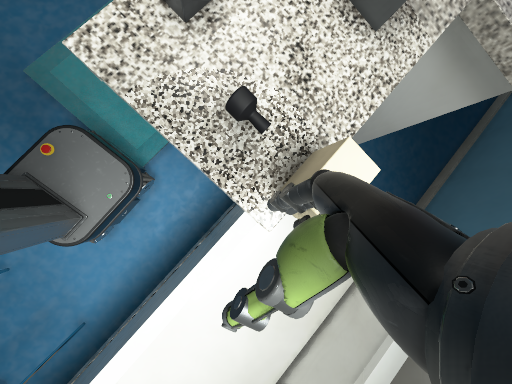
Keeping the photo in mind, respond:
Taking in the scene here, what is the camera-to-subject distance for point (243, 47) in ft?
1.054

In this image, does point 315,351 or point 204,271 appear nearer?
point 204,271

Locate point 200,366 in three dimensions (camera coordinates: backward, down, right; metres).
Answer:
(-0.925, 0.790, -0.251)

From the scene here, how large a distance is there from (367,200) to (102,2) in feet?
5.380

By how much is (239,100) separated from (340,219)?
0.218m

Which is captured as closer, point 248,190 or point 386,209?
point 386,209

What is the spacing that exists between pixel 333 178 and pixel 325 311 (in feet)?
3.795

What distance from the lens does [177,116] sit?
0.991 ft

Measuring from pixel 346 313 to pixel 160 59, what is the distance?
119.7cm

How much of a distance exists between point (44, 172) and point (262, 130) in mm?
1000

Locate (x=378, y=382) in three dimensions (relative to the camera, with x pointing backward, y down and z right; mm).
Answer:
(-730, 681, 438)

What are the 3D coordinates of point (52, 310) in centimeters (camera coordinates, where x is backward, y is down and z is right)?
(-101.8, 59.0, -101.3)

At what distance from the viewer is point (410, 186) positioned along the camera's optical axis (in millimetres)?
1415

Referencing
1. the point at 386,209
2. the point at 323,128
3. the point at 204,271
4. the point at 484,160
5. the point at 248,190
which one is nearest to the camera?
the point at 386,209

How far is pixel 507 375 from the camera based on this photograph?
32 millimetres

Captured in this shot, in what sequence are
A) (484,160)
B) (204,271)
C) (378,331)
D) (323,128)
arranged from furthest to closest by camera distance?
1. (484,160)
2. (378,331)
3. (204,271)
4. (323,128)

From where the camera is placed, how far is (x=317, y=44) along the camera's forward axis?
1.131 ft

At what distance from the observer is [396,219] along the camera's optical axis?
0.067m

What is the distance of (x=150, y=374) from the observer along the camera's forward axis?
0.886 metres

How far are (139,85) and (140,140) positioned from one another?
0.905 m

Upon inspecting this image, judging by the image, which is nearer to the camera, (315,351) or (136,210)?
(315,351)

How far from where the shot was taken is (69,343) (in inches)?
40.55

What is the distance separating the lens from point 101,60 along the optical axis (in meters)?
0.284
